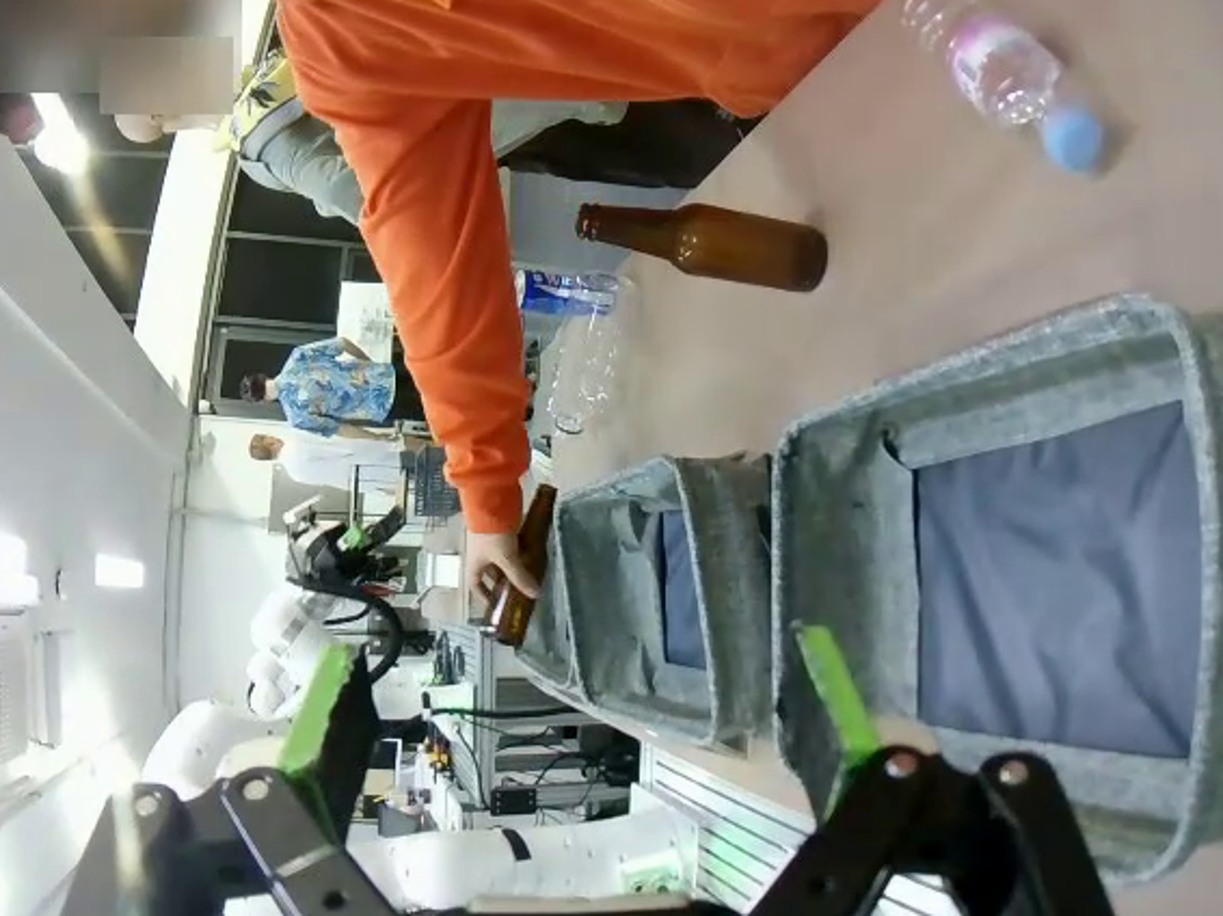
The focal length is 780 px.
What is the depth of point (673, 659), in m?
0.76
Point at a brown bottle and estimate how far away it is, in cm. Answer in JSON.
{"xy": [707, 240], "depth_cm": 54.5}
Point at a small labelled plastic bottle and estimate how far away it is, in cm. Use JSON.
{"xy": [1005, 72], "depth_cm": 34.0}
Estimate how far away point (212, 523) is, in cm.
540.6
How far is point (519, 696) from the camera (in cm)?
236.8
